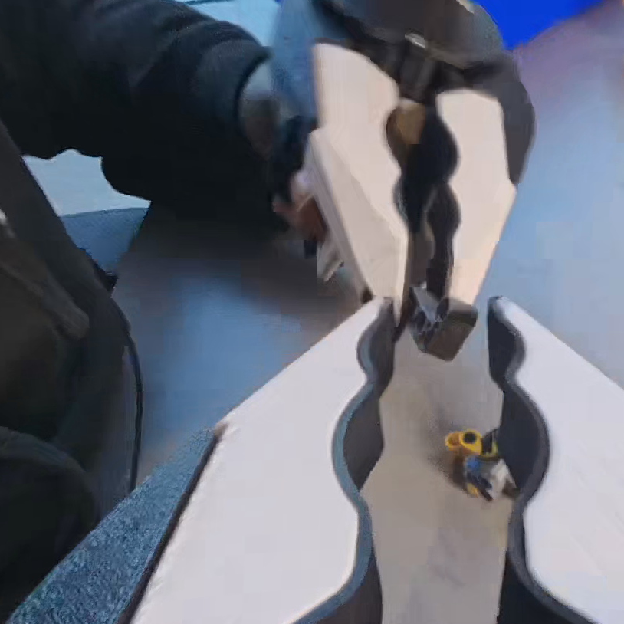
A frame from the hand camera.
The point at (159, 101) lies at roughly 37.5 centimetres from the camera.
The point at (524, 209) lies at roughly 33.9 centimetres from the camera.
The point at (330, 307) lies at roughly 31.6 centimetres from the camera.
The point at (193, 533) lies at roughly 8.0 centimetres from the camera.
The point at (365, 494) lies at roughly 23.1 centimetres from the camera.
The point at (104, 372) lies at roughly 27.9 centimetres from the camera.
